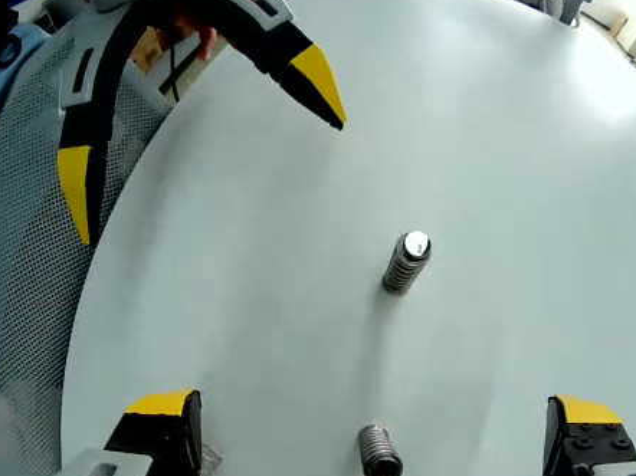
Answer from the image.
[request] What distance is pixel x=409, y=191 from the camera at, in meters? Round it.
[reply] 0.19
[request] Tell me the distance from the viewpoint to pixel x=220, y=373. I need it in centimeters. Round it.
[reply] 16
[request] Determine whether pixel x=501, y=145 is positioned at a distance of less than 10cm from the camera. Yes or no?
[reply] No.
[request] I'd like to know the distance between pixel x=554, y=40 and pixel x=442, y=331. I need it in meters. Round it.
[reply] 0.49
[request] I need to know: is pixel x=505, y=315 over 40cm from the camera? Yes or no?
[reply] No.
